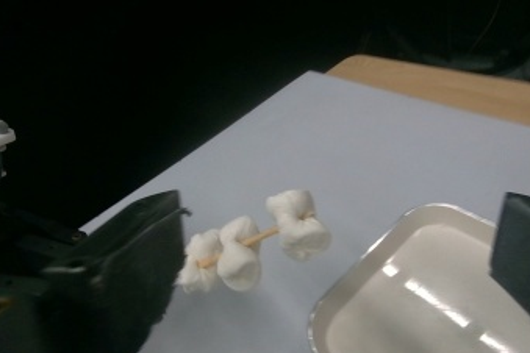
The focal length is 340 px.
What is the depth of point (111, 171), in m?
0.755
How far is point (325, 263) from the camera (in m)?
0.283
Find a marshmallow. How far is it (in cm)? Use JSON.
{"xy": [239, 267], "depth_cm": 14.0}
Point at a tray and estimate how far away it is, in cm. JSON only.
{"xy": [416, 316], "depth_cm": 22.8}
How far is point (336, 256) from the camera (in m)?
0.284
